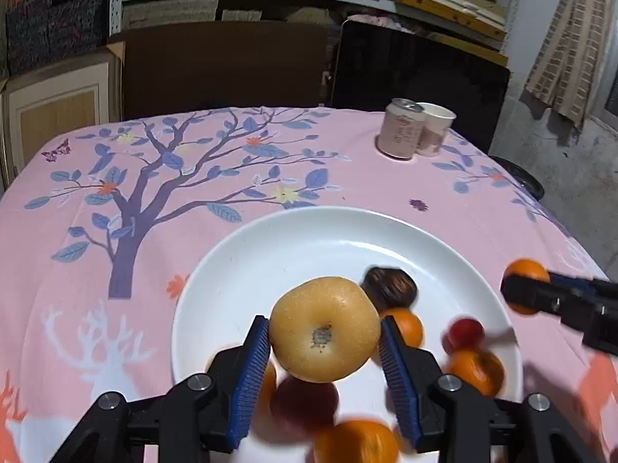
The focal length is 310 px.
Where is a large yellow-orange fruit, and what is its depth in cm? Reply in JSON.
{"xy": [323, 326], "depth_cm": 10.7}
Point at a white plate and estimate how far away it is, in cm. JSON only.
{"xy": [278, 251], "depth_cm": 26.6}
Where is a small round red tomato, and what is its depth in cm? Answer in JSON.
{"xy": [466, 333], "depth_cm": 21.5}
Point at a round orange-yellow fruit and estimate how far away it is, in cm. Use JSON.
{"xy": [357, 453], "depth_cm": 12.9}
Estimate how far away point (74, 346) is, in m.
0.173
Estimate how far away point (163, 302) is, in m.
0.225
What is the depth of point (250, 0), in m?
0.934
